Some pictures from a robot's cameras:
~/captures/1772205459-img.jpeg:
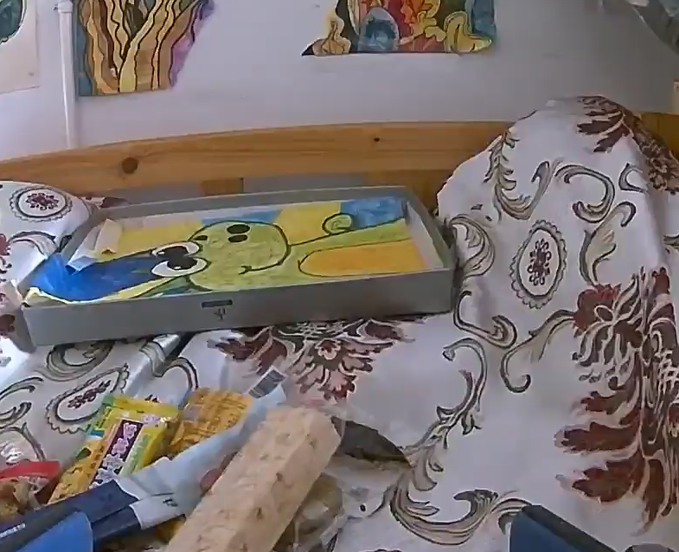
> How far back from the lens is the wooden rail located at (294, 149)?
725 millimetres
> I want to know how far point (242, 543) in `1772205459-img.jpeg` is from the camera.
279 millimetres
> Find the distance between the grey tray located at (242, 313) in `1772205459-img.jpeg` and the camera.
493 millimetres
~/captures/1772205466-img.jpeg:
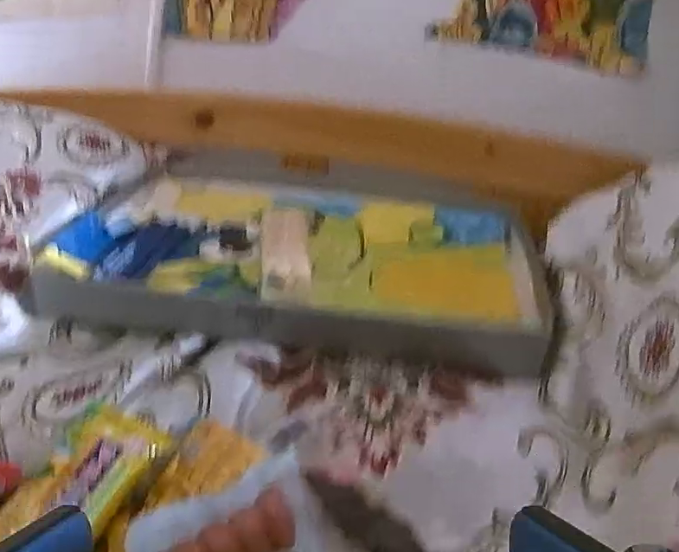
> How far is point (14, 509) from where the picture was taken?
280 millimetres
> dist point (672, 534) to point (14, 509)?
319 millimetres
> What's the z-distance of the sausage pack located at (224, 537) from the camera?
262 millimetres
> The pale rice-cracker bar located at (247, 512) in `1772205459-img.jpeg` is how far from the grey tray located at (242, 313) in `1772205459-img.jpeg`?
224 millimetres
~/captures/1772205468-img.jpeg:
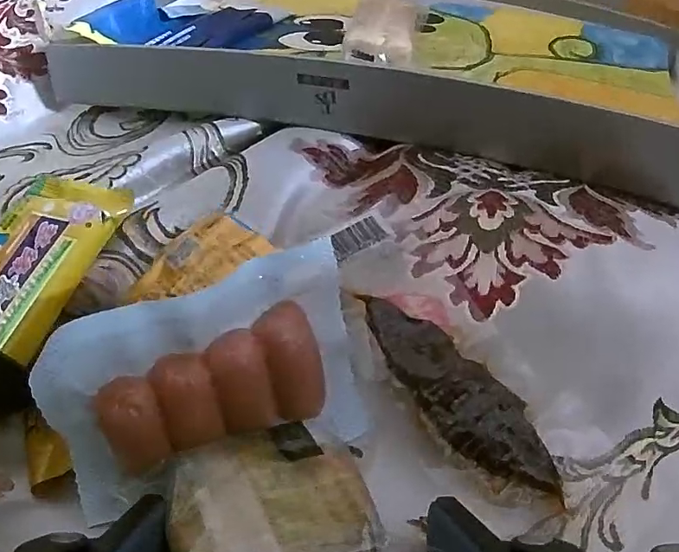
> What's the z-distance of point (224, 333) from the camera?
166 millimetres
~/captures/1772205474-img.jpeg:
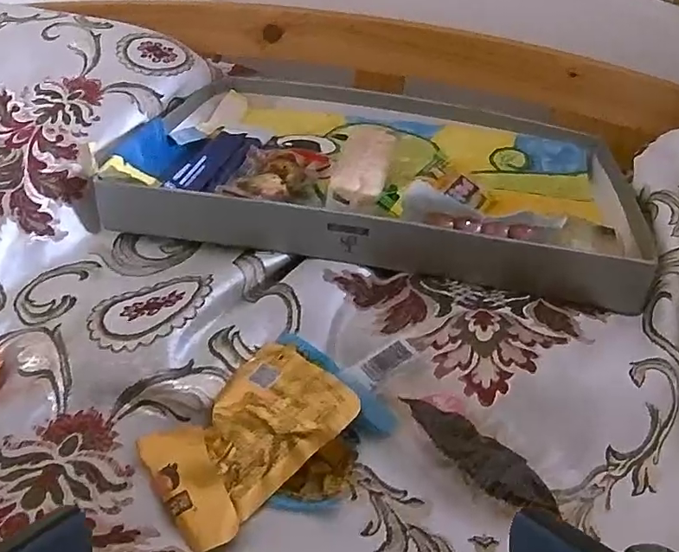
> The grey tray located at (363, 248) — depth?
375 millimetres
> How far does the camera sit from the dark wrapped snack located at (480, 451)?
281 millimetres
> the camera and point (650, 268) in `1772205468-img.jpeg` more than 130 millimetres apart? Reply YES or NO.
YES
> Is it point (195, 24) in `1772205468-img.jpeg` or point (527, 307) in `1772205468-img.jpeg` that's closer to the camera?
point (527, 307) in `1772205468-img.jpeg`
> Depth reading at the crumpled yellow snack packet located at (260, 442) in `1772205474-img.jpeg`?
279 millimetres
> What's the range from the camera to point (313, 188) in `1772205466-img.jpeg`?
631 millimetres
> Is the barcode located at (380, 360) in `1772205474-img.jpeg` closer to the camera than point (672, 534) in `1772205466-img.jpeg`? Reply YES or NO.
NO
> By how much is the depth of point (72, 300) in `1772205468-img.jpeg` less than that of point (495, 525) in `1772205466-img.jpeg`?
96 millimetres
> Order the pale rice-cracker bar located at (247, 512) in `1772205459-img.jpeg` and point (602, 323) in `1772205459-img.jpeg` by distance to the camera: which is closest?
the pale rice-cracker bar located at (247, 512) in `1772205459-img.jpeg`
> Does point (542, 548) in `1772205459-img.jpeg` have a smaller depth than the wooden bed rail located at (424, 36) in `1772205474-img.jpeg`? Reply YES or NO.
YES
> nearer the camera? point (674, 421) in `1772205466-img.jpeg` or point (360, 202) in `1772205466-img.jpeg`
point (674, 421) in `1772205466-img.jpeg`
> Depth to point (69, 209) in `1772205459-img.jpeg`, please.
660 millimetres
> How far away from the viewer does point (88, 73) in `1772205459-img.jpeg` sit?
759 millimetres
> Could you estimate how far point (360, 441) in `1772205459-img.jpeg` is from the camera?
396 millimetres
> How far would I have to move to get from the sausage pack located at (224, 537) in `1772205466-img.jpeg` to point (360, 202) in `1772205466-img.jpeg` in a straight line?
410 millimetres
